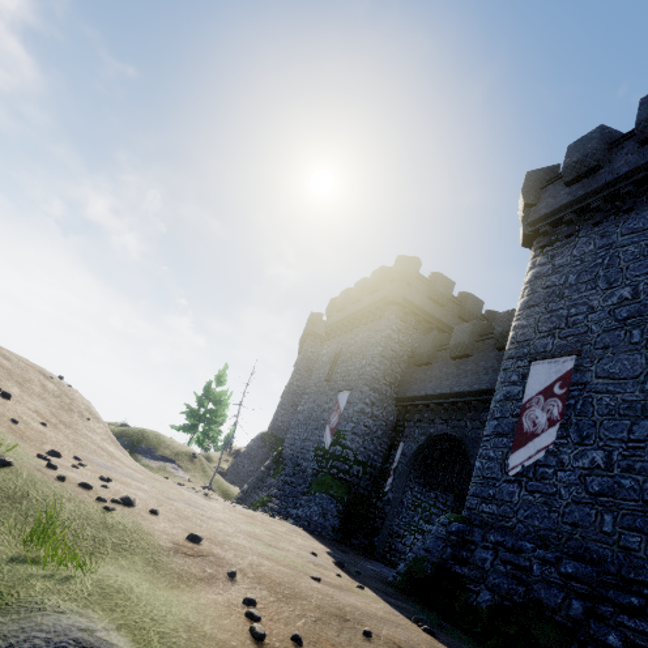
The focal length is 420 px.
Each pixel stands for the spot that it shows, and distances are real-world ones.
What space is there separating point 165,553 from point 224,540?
6.87 feet

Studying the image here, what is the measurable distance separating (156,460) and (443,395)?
19.6 meters

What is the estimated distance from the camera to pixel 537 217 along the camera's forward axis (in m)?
17.0

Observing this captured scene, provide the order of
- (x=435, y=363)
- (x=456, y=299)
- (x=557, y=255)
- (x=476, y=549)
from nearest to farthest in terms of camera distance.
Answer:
(x=476, y=549) → (x=557, y=255) → (x=435, y=363) → (x=456, y=299)

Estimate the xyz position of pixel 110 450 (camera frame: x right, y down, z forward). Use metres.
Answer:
(-7.51, 4.47, 14.26)

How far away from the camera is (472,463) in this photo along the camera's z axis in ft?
57.0

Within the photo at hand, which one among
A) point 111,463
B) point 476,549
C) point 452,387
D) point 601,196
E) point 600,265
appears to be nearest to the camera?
point 476,549

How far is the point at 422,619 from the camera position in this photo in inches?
311

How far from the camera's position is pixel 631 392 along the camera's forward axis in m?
10.6

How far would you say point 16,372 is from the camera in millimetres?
13975

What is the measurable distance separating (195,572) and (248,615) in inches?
50.3

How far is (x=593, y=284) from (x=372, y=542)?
608 inches

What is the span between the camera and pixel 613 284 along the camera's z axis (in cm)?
1287

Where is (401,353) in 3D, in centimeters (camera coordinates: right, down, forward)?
(476, 190, 2581)

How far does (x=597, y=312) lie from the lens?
12811 mm

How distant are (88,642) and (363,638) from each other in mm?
4149

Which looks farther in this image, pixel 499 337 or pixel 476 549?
pixel 499 337

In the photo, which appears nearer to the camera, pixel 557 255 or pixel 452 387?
pixel 557 255

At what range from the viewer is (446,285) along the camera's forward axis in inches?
1068

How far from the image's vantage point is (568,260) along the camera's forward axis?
15022 millimetres

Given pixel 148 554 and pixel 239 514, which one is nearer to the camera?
pixel 148 554

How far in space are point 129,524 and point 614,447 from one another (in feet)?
35.9

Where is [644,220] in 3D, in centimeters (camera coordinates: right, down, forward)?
(970, -309, 1313)
